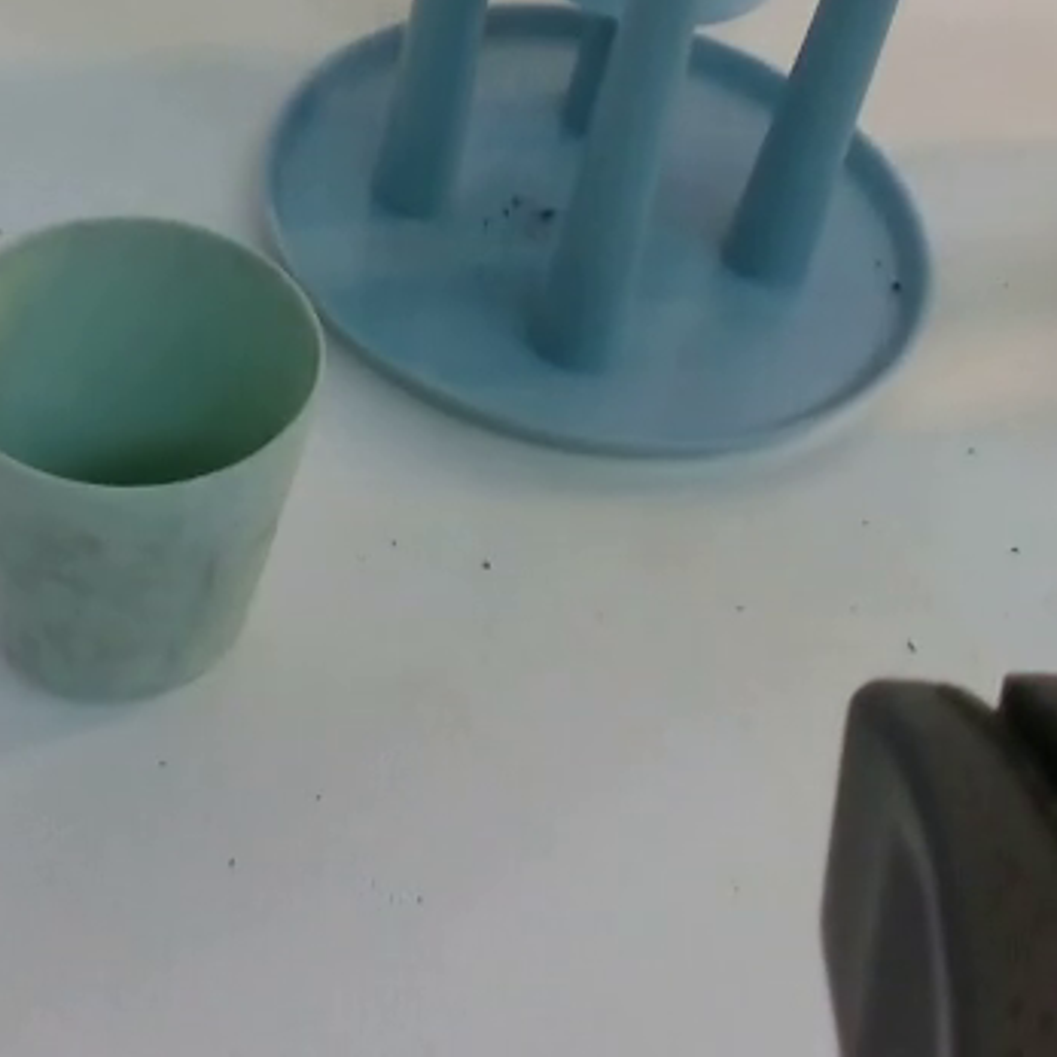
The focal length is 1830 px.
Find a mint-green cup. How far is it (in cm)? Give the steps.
Location: (126, 364)
Endpoints: (127, 220), (127, 696)
Span in the image = 696 − 220 = 476 px
Physical span ≈ 10.5 cm
Distance = focal length × physical span / span in the image = 1830 × 10.5 / 476 = 40.4 cm
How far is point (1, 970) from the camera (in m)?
0.366
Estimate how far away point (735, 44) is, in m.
0.617
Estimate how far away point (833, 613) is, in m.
0.444
